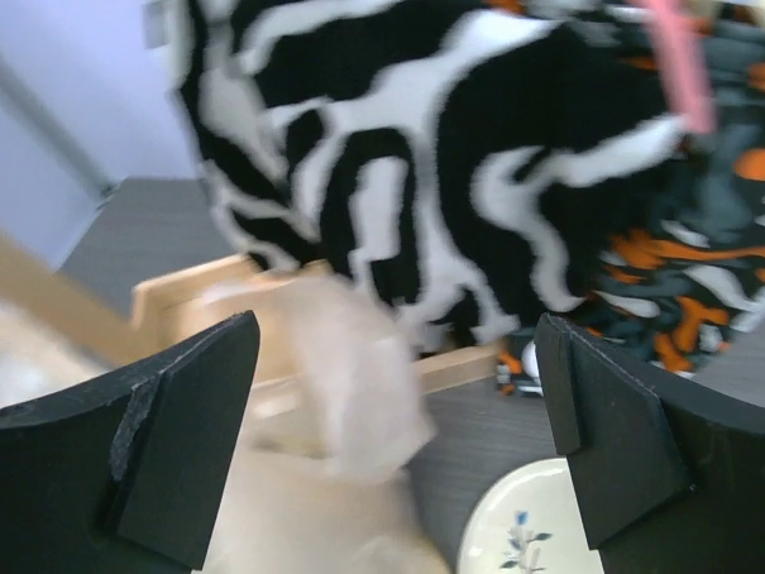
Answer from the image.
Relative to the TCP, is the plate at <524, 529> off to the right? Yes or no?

Yes

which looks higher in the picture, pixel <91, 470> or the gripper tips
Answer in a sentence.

The gripper tips are higher in the picture.

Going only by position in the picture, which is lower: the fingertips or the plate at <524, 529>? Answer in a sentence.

The plate at <524, 529> is lower in the picture.

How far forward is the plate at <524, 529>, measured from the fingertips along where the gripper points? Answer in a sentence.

Along where the gripper points, the separation between its tips and the plate at <524, 529> is 2.5 cm.

